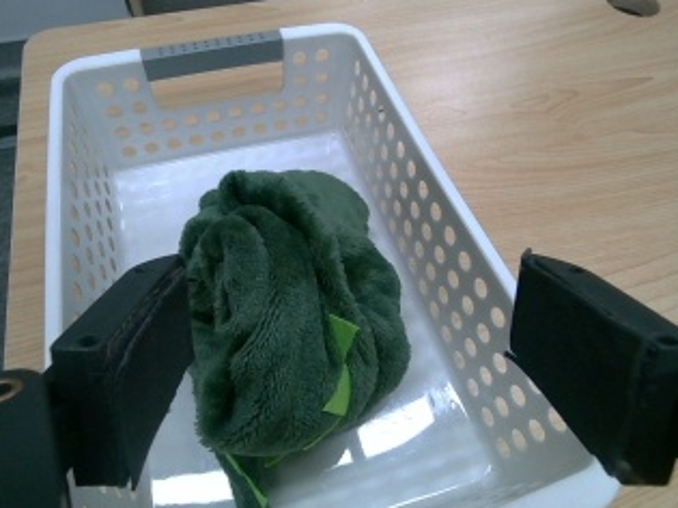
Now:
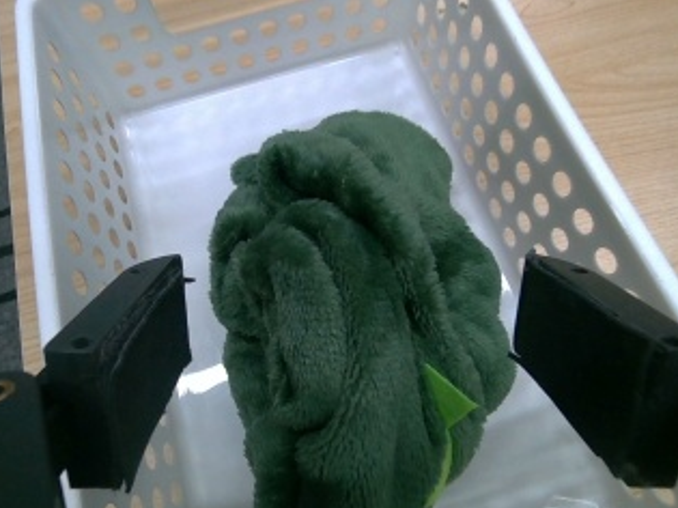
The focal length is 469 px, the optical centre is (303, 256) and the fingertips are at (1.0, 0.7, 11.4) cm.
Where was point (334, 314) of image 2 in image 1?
[262, 260]
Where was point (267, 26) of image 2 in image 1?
[235, 111]
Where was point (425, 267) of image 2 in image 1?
[330, 247]
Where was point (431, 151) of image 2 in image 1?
[352, 199]
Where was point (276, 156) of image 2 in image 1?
[232, 179]
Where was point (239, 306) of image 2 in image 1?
[198, 286]
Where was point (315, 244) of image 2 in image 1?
[253, 225]
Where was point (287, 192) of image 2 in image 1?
[238, 205]
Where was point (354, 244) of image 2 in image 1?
[280, 226]
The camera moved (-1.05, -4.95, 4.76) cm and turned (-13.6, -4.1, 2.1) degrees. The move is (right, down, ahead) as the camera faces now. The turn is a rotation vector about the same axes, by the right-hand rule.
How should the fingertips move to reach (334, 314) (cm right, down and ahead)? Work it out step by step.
Same point in image 1: (262, 260)
Lens distortion: small
With the camera's turn undone = (262, 260) rotated by (13.6, 4.1, -2.1) degrees = (293, 148)
Parallax in y = 148 − 314 = -166 px
Pixels from centre = 148 − 256 = -108 px
Depth = (focal length × move down − pixels from centre × move ahead) / parallax = (469 × (-4.95) − (-108) × 4.76) / (-166) = (-2321.55 − (-514.08)) / (-166) = -1807.47 / (-166) = 10.9 cm
Right of the camera = (x − centre x) × depth / focal length = (334 − 303) × 10.9 / 469 = 0.7 cm
Down from the camera = (y − centre y) × depth / focal length = (314 − 256) × 10.9 / 469 = 1.3 cm
Offset = (right, down, depth) − fingertips = (0.7, 1.3, 10.9) − (1.0, 0.7, 11.4) = (-0.3, 0.6, -0.5) cm
Between the fingers? yes
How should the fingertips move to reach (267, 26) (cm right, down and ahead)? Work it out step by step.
Same point in image 1: (235, 111)
Lens distortion: small
With the camera's turn undone = (235, 111) rotated by (13.6, 4.1, -2.1) degrees = (256, -19)
Parallax in y = -19 − 26 = -45 px
Pixels from centre = -19 − 256 = -275 px
Depth = (focal length × move down − pixels from centre × move ahead) / parallax = (469 × (-4.95) − (-275) × 4.76) / (-45) = (-2321.55 − (-1309)) / (-45) = -1012.55 / (-45) = 22.5 cm
Right of the camera = (x − centre x) × depth / focal length = (267 − 303) × 22.5 / 469 = -1.7 cm
Down from the camera = (y − centre y) × depth / focal length = (26 − 256) × 22.5 / 469 = -11.0 cm
Offset = (right, down, depth) − fingertips = (-1.7, -11.0, 22.5) − (1.0, 0.7, 11.4) = (-2.7, -11.7, 11.1) cm
Between the fingers? no
